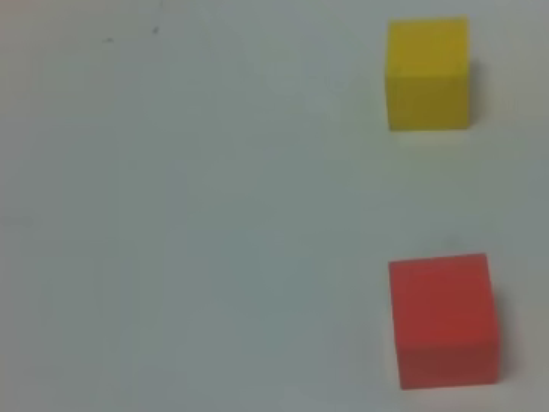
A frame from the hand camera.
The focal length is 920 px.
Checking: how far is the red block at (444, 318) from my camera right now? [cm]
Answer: Approx. 36.4 cm.
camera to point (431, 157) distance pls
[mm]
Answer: Approx. 471 mm.
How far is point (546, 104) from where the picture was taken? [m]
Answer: Approx. 0.482 m.
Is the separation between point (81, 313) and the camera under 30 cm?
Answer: No.
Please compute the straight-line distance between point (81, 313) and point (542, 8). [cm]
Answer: Approx. 30.6 cm.
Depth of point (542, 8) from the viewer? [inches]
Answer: Approx. 20.8 in.
